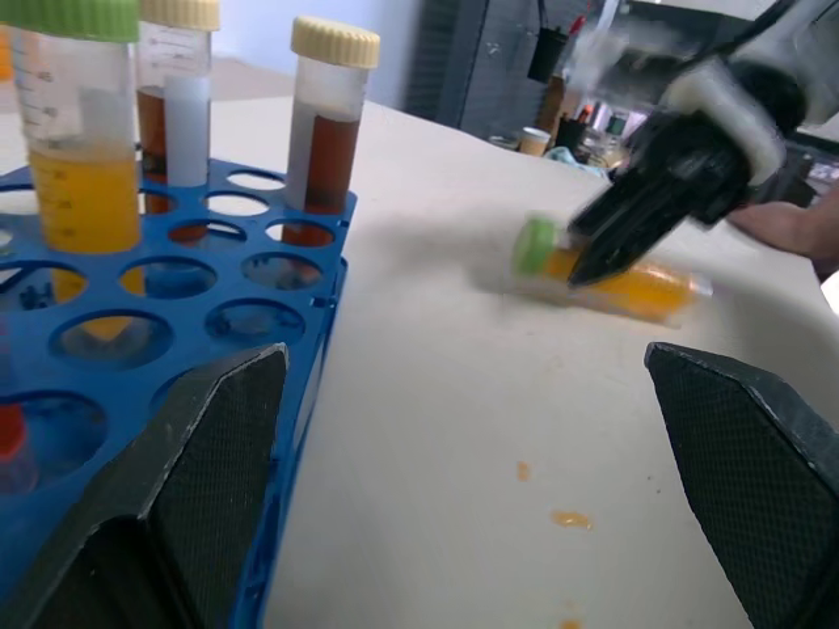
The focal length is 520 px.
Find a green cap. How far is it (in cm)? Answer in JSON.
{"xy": [534, 243], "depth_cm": 30.2}
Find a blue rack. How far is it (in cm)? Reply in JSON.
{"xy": [231, 291], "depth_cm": 16.4}
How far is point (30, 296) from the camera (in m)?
0.162
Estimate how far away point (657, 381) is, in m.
0.096
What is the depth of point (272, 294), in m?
0.167
